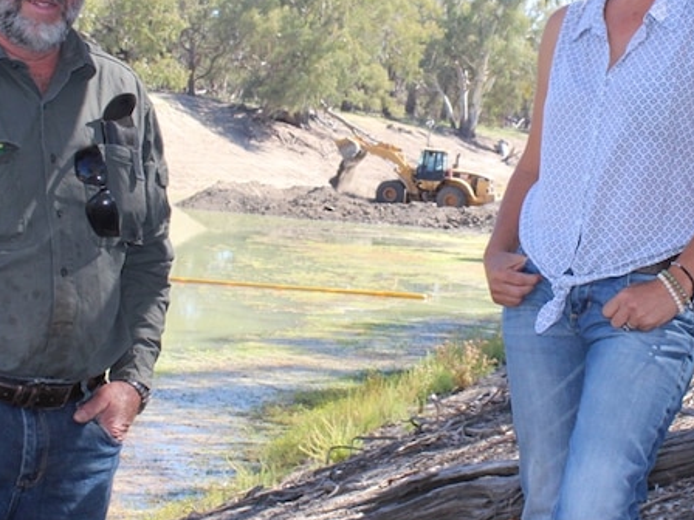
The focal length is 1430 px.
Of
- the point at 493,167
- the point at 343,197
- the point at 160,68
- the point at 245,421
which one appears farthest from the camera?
the point at 493,167

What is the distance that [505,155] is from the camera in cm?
6315

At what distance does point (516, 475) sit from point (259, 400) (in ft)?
20.6

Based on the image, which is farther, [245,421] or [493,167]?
[493,167]

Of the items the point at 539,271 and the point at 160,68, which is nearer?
the point at 539,271

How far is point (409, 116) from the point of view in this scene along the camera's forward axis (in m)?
71.1

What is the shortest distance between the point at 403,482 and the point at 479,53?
64.3 meters

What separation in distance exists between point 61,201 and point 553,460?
1.12m

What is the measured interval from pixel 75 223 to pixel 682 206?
1221 mm

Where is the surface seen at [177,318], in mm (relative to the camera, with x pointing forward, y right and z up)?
(14679, -1707, -583)

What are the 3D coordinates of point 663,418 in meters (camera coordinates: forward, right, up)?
(2.53, 0.56, -0.28)

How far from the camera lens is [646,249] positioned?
104 inches

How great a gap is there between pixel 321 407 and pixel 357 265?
1223cm

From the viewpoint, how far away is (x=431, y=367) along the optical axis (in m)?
10.7

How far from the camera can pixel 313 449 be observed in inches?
322

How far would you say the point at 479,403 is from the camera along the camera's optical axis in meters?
8.13

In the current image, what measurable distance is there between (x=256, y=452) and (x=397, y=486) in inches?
155

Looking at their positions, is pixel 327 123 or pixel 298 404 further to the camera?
pixel 327 123

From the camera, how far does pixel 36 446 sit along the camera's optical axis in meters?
2.90

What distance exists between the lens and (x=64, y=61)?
3.02 meters

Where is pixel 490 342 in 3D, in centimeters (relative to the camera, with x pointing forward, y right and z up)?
(1145, 115, -66)

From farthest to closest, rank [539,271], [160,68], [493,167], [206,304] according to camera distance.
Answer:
1. [493,167]
2. [160,68]
3. [206,304]
4. [539,271]

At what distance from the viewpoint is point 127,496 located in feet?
25.5
